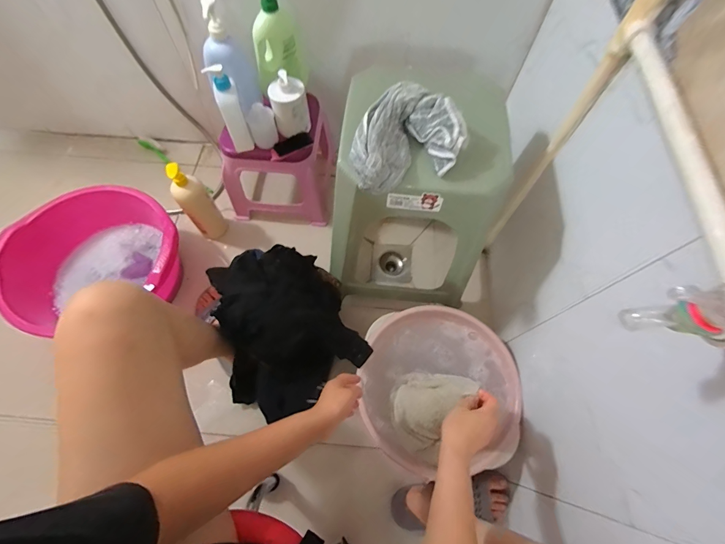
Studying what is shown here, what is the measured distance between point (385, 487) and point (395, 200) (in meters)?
0.674

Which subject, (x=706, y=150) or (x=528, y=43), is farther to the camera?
(x=528, y=43)

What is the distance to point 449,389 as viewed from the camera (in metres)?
0.643

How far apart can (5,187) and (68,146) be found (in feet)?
0.763

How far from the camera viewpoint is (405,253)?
1088 mm

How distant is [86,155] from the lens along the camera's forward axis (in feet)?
4.002

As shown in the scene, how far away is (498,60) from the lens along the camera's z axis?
0.845 meters

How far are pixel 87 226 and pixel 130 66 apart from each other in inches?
20.36

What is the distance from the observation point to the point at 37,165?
117.2 centimetres

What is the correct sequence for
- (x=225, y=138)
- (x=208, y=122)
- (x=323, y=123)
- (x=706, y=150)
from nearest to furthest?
1. (x=706, y=150)
2. (x=225, y=138)
3. (x=323, y=123)
4. (x=208, y=122)

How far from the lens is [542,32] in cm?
77.4

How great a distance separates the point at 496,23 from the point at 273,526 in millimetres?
1093

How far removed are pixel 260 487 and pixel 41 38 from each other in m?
1.396

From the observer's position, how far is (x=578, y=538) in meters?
0.533

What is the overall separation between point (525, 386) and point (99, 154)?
1546mm

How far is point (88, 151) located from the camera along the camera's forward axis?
1.219 meters

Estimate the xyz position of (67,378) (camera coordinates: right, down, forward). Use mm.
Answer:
(-341, 123, 394)

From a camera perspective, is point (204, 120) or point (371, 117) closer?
point (371, 117)

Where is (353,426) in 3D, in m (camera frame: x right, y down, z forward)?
(-0.024, 0.388, 0.859)

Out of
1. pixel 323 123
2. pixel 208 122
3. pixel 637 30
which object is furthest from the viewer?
pixel 208 122

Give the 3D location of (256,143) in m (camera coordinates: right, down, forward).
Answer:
(-0.263, -0.319, 0.847)

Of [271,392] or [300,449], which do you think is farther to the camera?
[271,392]

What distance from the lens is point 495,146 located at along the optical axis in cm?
57.6
